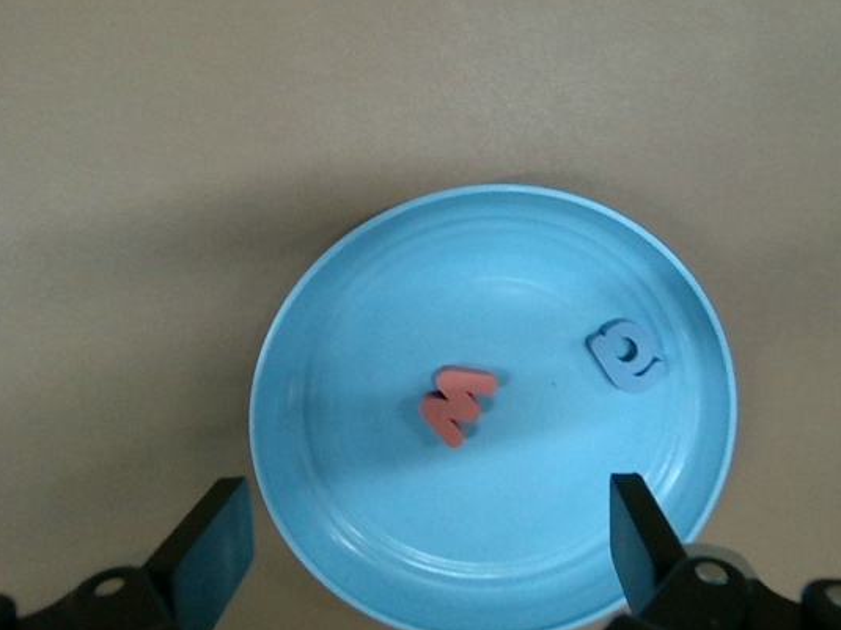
If the camera were rotated 180 degrees about its viewing axis, would the grey-blue letter at x=626, y=358 appear to the left of the gripper?
yes
Reading across the image the way English is read, which one comes earlier, the red letter at x=461, y=406 or the grey-blue letter at x=626, y=358?
the red letter
